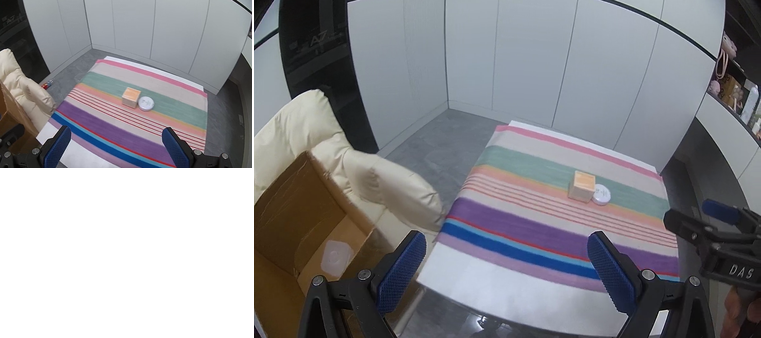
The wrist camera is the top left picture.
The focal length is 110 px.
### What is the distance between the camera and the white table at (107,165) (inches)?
The white table at (107,165) sits about 11.1in away.

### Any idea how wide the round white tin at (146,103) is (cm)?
Around 6.0cm, I'd say.

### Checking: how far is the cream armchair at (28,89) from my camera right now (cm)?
The cream armchair at (28,89) sits about 42.4cm away.

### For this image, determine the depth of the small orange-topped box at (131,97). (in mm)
376mm.

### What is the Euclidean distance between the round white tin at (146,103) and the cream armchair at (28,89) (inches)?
About 20.6in apart.

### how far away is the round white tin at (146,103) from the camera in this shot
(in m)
Looks like 0.390m.

